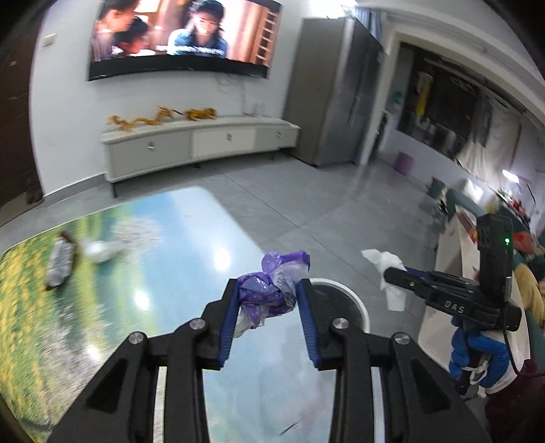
Q1. Relative to the spot at [124, 258], how far back does the spot at [446, 179] sit? In m, please.
A1. 2.45 m behind.

Q2. Identify whichever of the spot at [185, 240] and the spot at [427, 126] lies farther from the camera.
A2. The spot at [427, 126] is the farther one.

Q3. How far off is the spot at [95, 177] from whoever took this picture? In m, please.
A3. The spot at [95, 177] sits about 1.13 m away.

